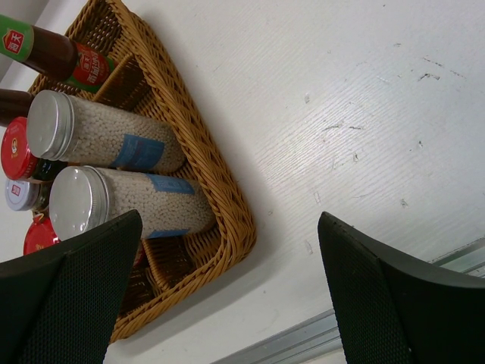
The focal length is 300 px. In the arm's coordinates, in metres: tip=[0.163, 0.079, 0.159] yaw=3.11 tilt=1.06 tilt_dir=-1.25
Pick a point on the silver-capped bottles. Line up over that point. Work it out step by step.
Silver-capped bottles: pixel (114, 139)
Going straight down, the gripper lands at: (320, 214)
Gap right in the image ≈ -0.157 m
Gap up in the image ≈ 0.066 m
Image right, in the arm's axes = (cos(yaw), sin(yaw)) = (cos(3.11), sin(3.11)) = (-1.000, 0.032)
Image up, in the arm's axes = (-sin(yaw), cos(yaw)) = (-0.032, -1.000)
Move = gap right × image right + gap up × image up = -0.157 × (-1.000, 0.032) + 0.066 × (-0.032, -1.000) = (0.155, -0.071) m
New position = tip + move = (0.163, 0.079) + (0.155, -0.071) = (0.318, 0.008) m
Length of the move = √(0.155² + (-0.071)²) = 0.170 m
Lined up before the move (within 0.02 m)? 0.170 ≥ 0.02, so no
